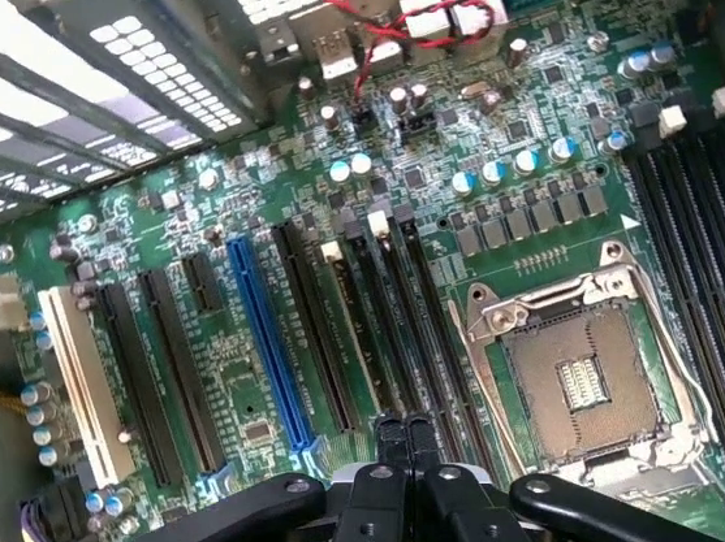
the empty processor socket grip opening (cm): 4.8
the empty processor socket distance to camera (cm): 20.6
